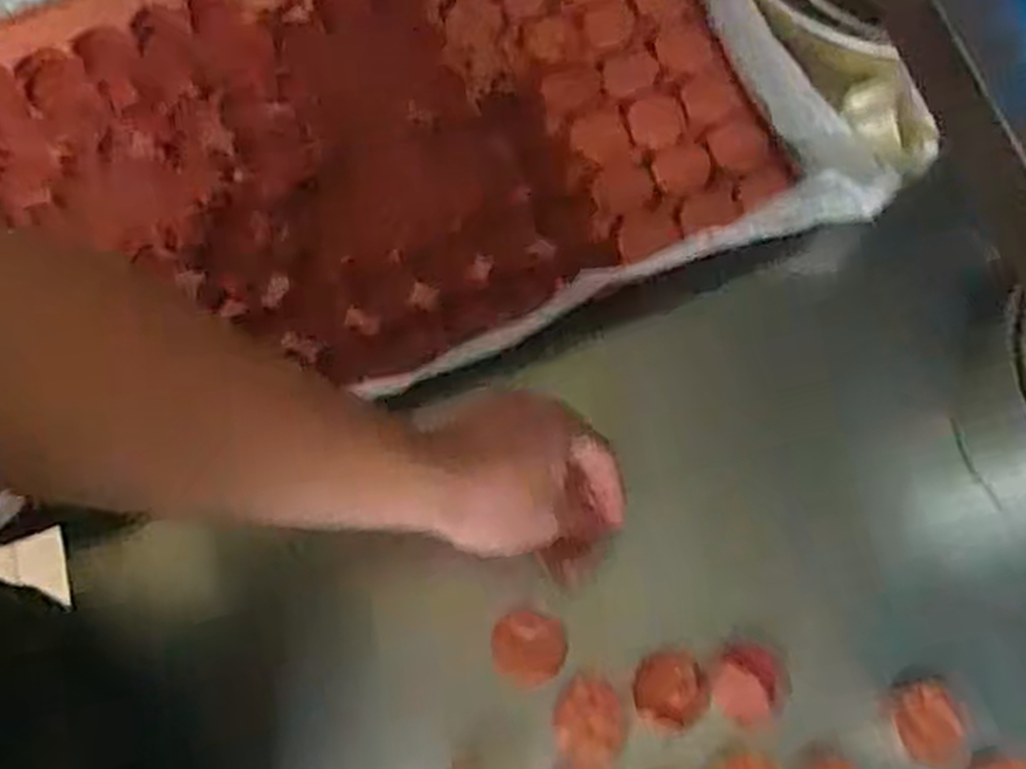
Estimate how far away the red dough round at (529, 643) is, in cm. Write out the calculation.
Edge pixels: (529, 609), (529, 687)
True size ~ 4.6 cm
Size in pixels = 687 - 609 = 78 px
Focal length ~ 1010 px
Depth = focal length * true size / size in pixels = 1010 * 4.6 / 78 = 59.6 cm
